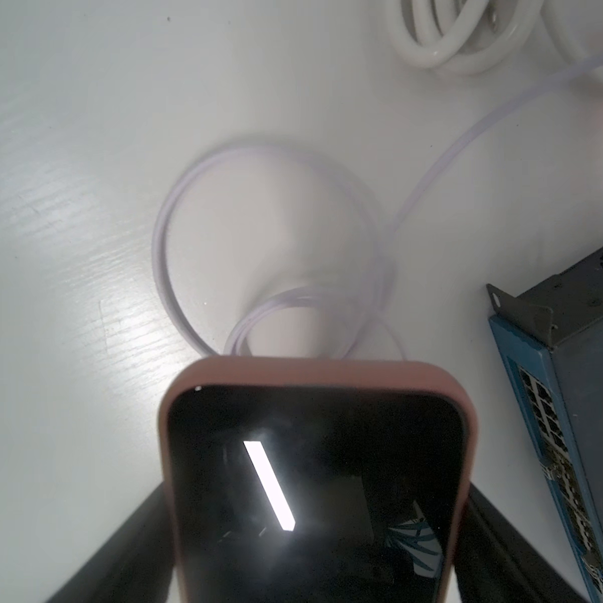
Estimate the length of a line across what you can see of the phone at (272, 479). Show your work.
True span ≈ 7.3 cm
Endpoints: (163, 479), (470, 479)
Span in the image = 470 - 163 = 307 px
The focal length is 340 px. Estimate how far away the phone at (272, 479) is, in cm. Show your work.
Depth = focal length * true span / span in the image = 340 * 7.3 / 307 = 8.1 cm
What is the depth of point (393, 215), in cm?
17.5
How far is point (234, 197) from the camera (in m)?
0.16
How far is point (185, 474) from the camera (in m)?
0.08
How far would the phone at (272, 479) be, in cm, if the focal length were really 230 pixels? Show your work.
Depth = focal length * true span / span in the image = 230 * 7.3 / 307 = 5.5 cm
